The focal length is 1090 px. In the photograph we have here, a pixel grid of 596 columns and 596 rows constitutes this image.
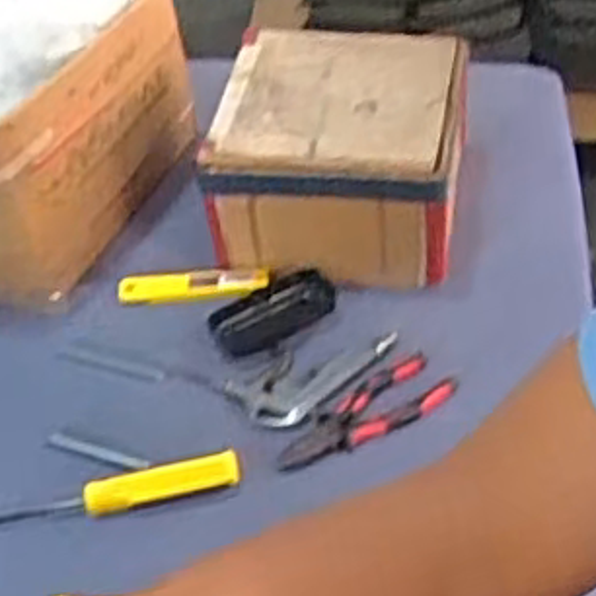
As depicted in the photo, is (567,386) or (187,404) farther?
(187,404)

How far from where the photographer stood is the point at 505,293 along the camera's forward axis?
947mm

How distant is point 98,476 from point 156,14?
0.442 meters

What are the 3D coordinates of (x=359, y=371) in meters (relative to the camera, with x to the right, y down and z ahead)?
(0.051, 0.061, 0.906)

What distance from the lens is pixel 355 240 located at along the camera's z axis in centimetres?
95.0

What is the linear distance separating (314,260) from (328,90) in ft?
0.503

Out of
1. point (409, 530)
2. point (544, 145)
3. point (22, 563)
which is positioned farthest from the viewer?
point (544, 145)

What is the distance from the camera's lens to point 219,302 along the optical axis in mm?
999

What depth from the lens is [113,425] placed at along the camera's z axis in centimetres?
90.4

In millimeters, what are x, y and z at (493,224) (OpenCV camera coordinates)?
(184, -68, 1018)

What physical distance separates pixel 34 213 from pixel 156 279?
0.123 m

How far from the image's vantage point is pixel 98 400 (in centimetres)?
92.8

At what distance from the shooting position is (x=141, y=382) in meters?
0.941

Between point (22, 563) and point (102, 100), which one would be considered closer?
point (22, 563)

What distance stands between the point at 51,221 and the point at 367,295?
0.291 meters

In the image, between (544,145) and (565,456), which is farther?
(544,145)

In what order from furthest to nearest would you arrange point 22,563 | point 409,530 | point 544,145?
point 544,145 > point 22,563 > point 409,530

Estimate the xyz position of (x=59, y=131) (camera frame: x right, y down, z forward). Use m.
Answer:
(-0.203, -0.142, 0.946)

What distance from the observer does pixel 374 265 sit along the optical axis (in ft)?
3.175

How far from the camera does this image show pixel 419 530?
369 mm

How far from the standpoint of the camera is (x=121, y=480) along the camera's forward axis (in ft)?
2.706

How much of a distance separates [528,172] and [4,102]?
19.05 inches

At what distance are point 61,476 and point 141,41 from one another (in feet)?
1.336
